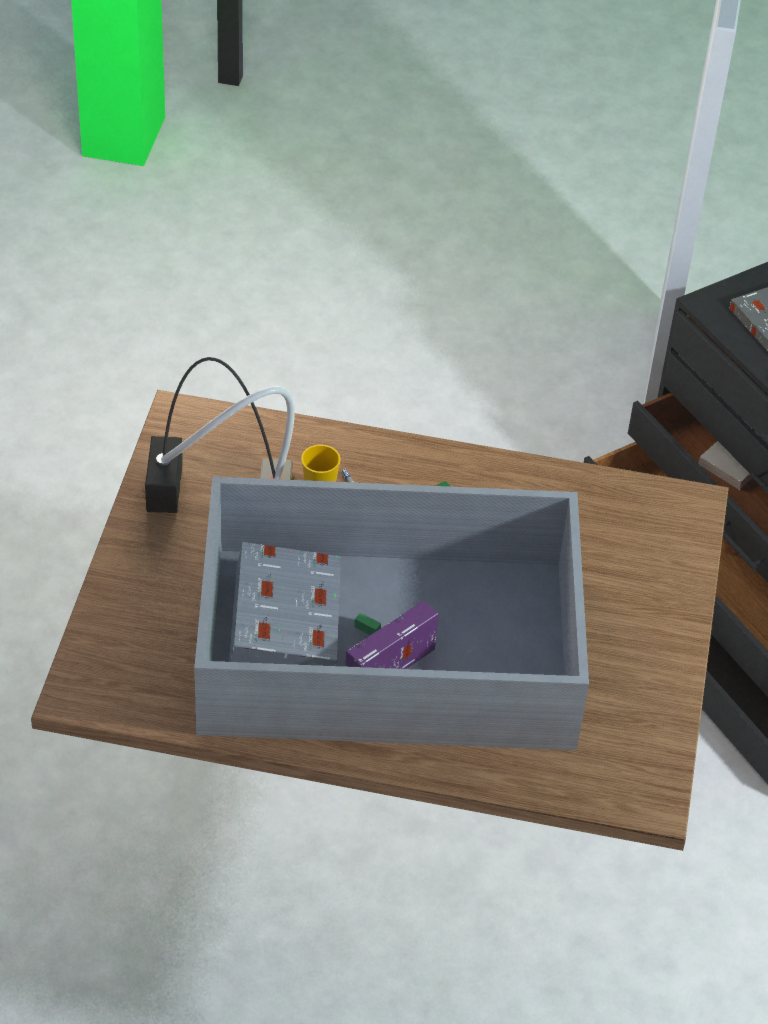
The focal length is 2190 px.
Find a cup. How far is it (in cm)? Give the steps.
Location: (320, 463)
Edge pixels: (302, 462), (339, 463)
Span in pixels = √((339 - 302)² + (463 - 462)²) = 37 px
Physical span ≈ 6.4 cm
Depth = focal length × physical span / span in pixels = 2190 × 6.4 / 37 = 378.8 cm
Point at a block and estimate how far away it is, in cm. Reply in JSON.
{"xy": [366, 624], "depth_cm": 358.1}
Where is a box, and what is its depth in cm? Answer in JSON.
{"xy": [398, 641], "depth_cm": 347.2}
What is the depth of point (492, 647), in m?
3.587
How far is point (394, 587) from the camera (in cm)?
366.5
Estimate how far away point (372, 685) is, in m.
3.344
